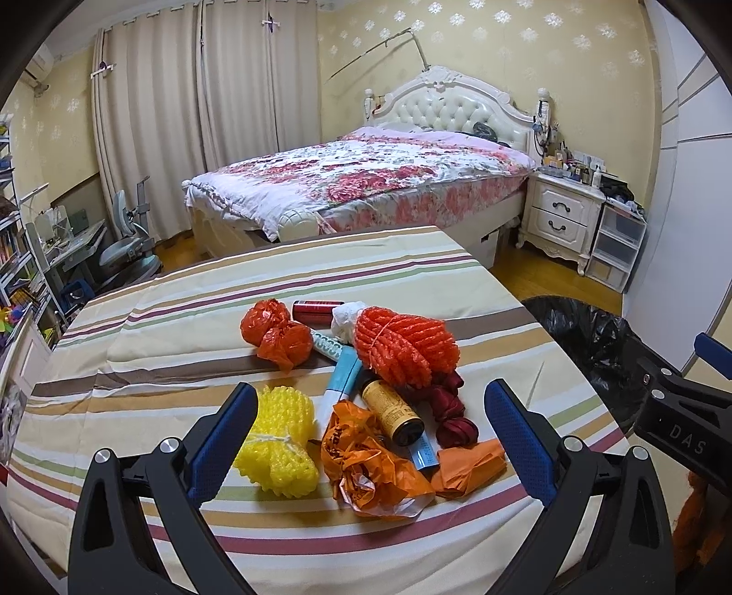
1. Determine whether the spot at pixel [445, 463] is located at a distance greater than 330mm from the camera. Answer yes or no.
no
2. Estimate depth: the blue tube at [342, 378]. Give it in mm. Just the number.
224
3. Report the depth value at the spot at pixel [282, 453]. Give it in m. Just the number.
0.142
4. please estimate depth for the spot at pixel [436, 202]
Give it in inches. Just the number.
36.6
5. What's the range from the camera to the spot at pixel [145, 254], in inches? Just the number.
67.3
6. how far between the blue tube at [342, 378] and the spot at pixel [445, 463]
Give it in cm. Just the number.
10.7
